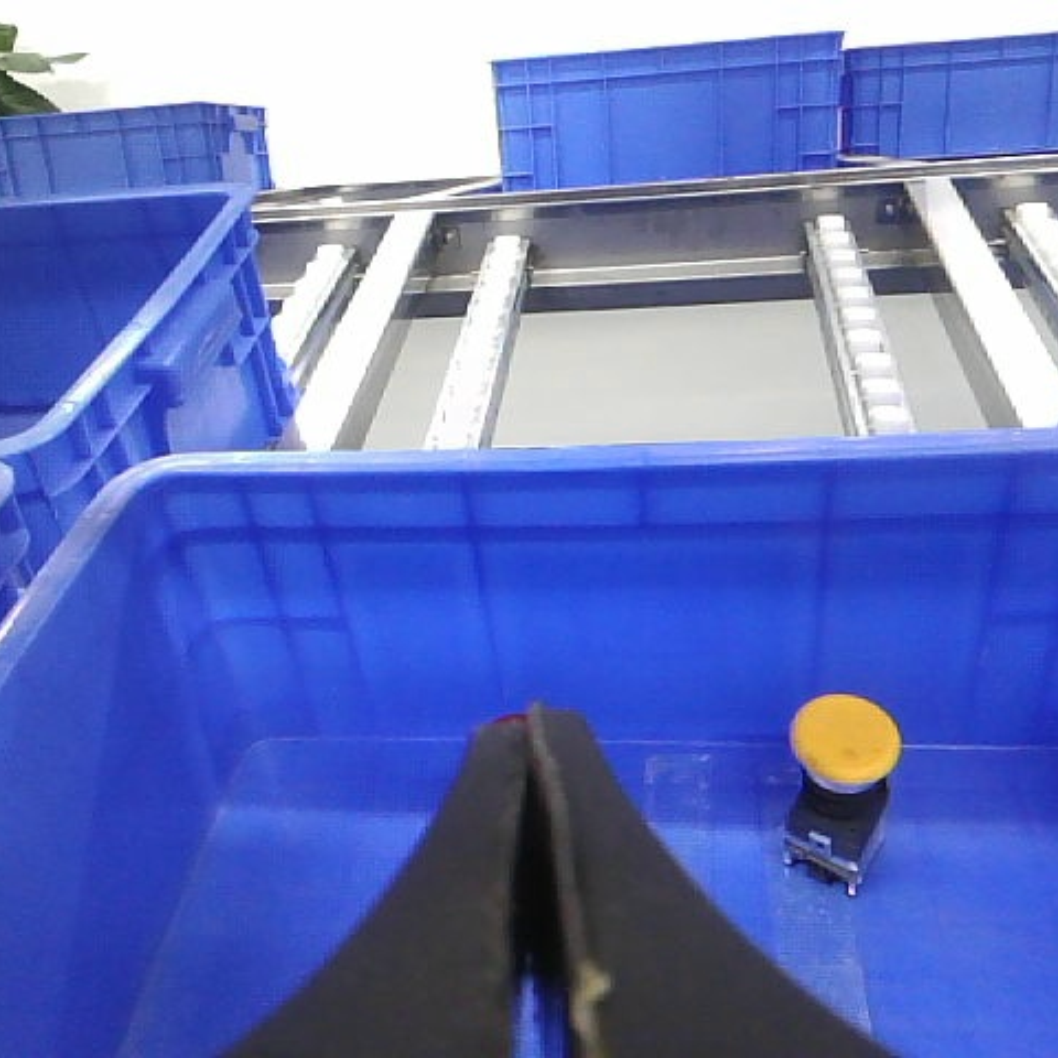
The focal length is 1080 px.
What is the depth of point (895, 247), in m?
1.024
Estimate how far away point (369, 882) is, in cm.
46.3
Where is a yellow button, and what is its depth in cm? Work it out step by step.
Location: (847, 739)
Edges: (792, 740), (900, 740)
Span in the image = 900 − 792 = 108 px
Real span ≈ 3.8 cm
Depth = focal length × real span ÷ span in the image = 1080 × 3.8 ÷ 108 = 38.0 cm
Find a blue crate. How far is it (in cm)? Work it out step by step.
Location: (732, 109)
Edges: (500, 128), (838, 99)
Span in the image = √((838 − 500)² + (128 − 99)²) = 339 px
Real span ≈ 41.8 cm
Depth = focal length × real span ÷ span in the image = 1080 × 41.8 ÷ 339 = 133.2 cm
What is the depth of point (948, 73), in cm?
162.2
